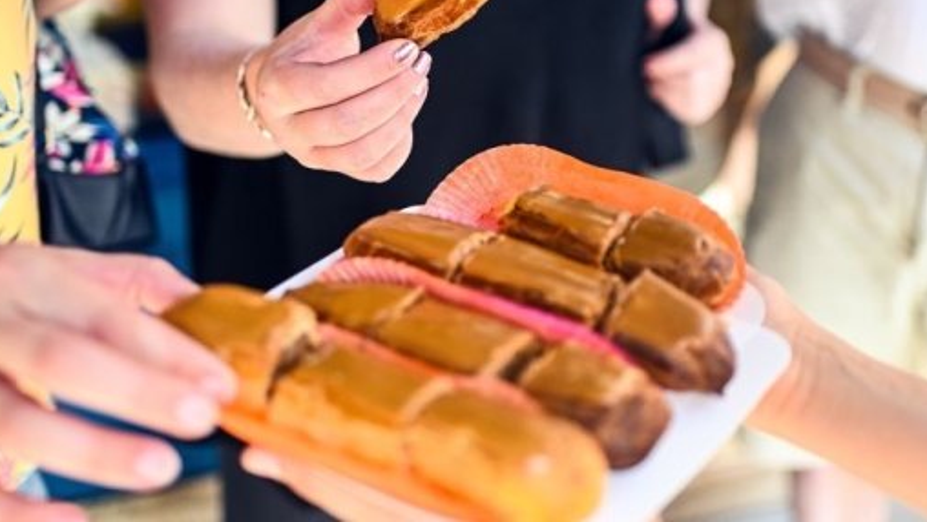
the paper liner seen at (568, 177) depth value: 98 centimetres
